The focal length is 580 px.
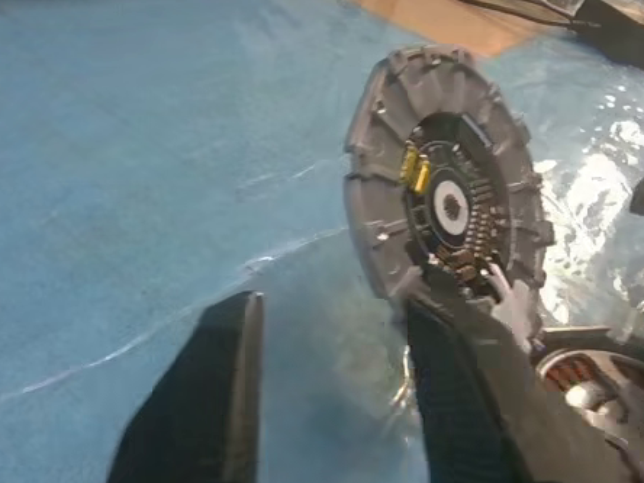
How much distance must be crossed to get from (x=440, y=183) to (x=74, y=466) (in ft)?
0.40

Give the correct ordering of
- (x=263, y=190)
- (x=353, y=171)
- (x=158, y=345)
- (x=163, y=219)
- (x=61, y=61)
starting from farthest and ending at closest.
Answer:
1. (x=61, y=61)
2. (x=263, y=190)
3. (x=163, y=219)
4. (x=158, y=345)
5. (x=353, y=171)

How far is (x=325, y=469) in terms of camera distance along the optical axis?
15.6 cm

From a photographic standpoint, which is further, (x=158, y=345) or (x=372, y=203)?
(x=158, y=345)

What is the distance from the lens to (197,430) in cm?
6.3

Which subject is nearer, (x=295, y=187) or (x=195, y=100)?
(x=295, y=187)

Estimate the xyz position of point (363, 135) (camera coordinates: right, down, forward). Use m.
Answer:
(0.009, -0.024, 0.131)

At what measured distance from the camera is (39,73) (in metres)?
0.29

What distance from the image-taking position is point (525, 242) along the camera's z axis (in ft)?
0.61

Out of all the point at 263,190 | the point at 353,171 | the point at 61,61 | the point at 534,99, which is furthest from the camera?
the point at 534,99

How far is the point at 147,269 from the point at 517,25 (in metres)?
0.65

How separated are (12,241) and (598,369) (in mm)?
196

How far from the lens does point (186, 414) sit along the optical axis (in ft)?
0.22

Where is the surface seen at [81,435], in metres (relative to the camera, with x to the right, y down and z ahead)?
(-0.062, 0.051, 0.141)

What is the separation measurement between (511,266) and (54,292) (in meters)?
0.14

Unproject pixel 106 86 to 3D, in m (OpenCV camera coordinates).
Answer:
(-0.115, -0.083, 0.297)

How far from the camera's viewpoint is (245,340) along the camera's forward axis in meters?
0.08

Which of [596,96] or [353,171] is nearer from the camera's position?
[353,171]

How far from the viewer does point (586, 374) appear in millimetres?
175

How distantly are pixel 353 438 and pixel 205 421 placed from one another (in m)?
0.11

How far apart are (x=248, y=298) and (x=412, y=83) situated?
3.01 inches

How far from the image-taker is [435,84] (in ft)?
0.49

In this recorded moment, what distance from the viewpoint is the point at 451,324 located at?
0.268ft
